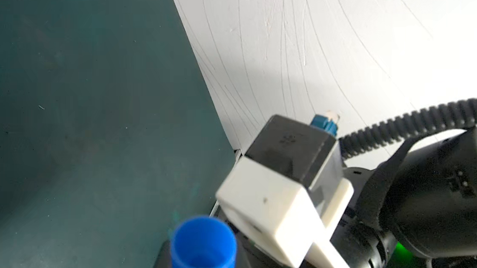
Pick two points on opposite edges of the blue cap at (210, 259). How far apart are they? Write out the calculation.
Real size ≈ 1.5 cm
Edge pixels: (171, 259), (235, 259)
Size in pixels = 235 − 171 = 64 px
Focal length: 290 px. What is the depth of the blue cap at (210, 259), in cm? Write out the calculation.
Depth = focal length × real size ÷ size in pixels = 290 × 1.5 ÷ 64 = 6.8 cm
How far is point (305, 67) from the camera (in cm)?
63.8
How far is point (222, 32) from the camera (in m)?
0.682
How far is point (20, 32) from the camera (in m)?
0.305
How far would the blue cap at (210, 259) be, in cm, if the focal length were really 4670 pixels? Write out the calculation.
Depth = focal length × real size ÷ size in pixels = 4670 × 1.5 ÷ 64 = 109.5 cm
